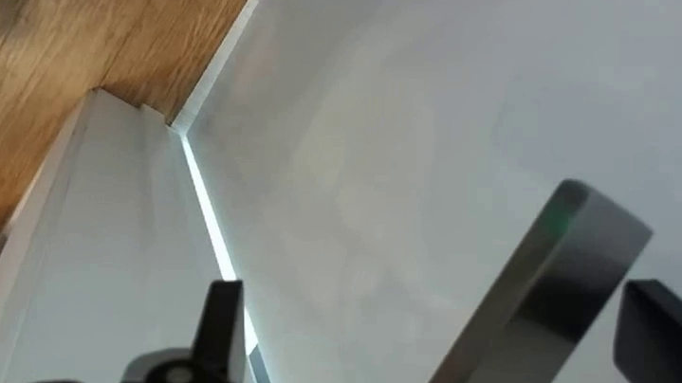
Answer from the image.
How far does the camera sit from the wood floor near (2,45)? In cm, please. 98.5 centimeters
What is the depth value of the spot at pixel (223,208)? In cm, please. 75.7 centimeters
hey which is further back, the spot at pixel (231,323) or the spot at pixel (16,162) The spot at pixel (16,162)
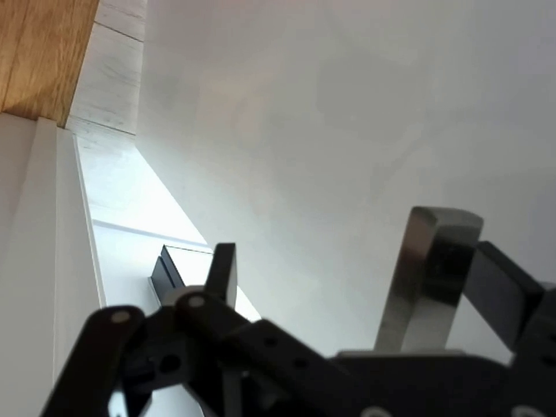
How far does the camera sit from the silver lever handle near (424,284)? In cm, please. 14.5 centimeters
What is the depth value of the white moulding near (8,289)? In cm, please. 29.7 centimeters
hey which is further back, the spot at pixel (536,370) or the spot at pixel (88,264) The spot at pixel (88,264)
